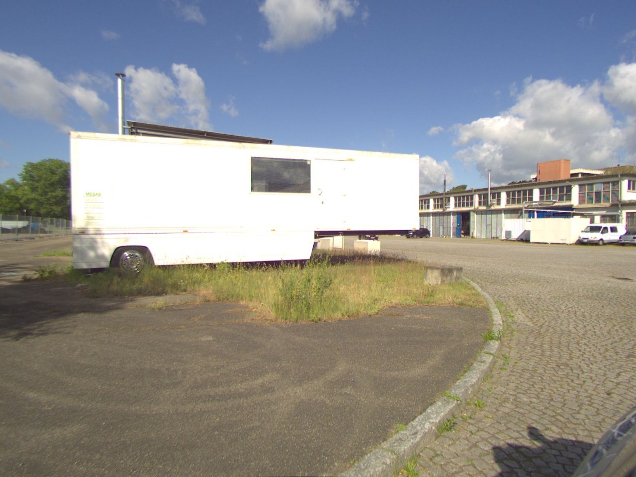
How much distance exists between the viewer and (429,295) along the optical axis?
7.91 m

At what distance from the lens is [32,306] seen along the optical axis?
273 inches

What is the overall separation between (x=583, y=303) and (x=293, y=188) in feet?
30.4

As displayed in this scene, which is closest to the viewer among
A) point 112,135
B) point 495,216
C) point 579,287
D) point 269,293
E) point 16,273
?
point 269,293

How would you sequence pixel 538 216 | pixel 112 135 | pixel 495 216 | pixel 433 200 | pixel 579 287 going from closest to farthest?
pixel 112 135
pixel 579 287
pixel 538 216
pixel 495 216
pixel 433 200

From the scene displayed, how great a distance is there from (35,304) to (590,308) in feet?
34.4

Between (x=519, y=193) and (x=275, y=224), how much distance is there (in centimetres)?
5244

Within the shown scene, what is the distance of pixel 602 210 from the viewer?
45.5m

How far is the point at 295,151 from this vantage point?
11.7 metres

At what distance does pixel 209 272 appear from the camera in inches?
389

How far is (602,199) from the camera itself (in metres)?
46.1

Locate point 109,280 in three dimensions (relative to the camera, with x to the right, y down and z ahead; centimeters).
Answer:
(-509, 99, 947)

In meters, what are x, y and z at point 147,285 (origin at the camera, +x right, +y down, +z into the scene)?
(-3.75, 0.99, 8.54)

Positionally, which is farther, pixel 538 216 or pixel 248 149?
pixel 538 216

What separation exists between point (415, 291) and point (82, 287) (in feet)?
24.5

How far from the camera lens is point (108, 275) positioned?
966cm

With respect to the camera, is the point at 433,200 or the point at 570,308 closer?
the point at 570,308

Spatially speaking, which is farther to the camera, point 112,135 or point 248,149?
point 248,149

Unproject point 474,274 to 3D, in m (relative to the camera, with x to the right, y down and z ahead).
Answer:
(5.22, 1.15, 13.35)

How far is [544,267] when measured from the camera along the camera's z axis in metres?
16.3

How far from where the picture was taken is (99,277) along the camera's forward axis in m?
9.58

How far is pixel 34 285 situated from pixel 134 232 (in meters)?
2.54

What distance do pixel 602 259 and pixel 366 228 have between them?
1412cm
